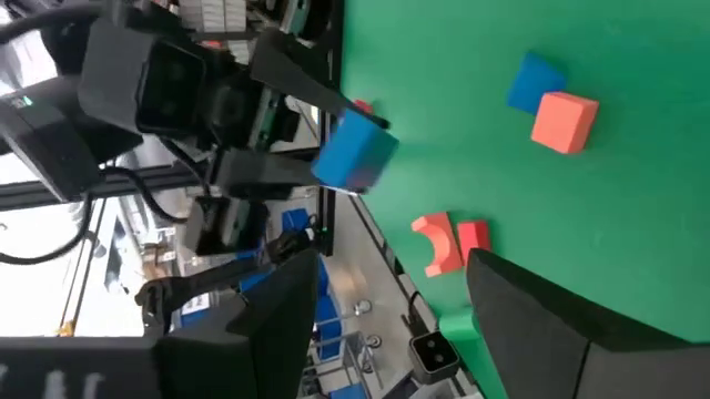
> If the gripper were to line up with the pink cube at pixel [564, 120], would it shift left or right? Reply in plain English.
Right, that's it.
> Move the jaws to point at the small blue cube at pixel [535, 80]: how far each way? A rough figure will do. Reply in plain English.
Go 106 mm right and 48 mm up.
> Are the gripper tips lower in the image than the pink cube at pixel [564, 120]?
Yes.
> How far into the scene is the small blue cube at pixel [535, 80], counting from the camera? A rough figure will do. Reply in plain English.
Its depth is about 233 mm.
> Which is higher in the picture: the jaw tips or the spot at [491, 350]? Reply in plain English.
The jaw tips are higher in the picture.
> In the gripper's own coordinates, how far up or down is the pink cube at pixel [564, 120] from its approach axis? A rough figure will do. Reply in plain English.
Move 26 mm up.
